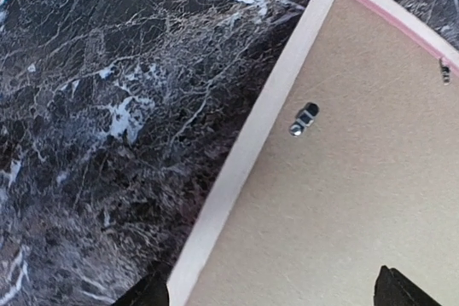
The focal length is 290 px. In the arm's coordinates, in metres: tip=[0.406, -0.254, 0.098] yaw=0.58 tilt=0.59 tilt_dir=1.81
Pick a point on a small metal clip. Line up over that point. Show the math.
Small metal clip: at (305, 117)
Going straight down, the gripper lands at: (245, 244)
Error right in the image: about 0.038 m
Error up in the image: about 0.074 m
Image right, in the arm's axes = (cos(yaw), sin(yaw)) = (cos(0.58), sin(0.58)) = (0.836, 0.548)
Image up, in the arm's axes = (-sin(yaw), cos(yaw)) = (-0.548, 0.836)
Move = error right * image right + error up * image up = 0.038 * (0.836, 0.548) + 0.074 * (-0.548, 0.836) = (-0.009, 0.083) m
Goal = tip + move = (0.406, -0.254) + (-0.009, 0.083) = (0.397, -0.171) m
Distance to move = sqrt((-0.009)^2 + 0.083^2) = 0.083 m
Lined up already (within 0.02 m)? 0.083 >= 0.02, so no
